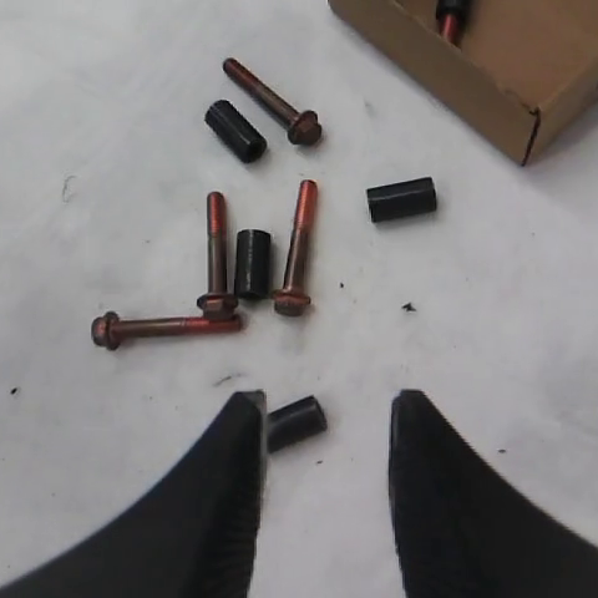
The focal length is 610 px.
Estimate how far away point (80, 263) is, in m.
0.339
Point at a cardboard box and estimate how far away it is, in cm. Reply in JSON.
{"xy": [533, 61], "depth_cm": 33.4}
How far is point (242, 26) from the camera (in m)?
0.368
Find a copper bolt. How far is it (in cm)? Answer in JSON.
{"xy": [110, 330], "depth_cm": 31.2}
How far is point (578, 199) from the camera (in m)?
0.313
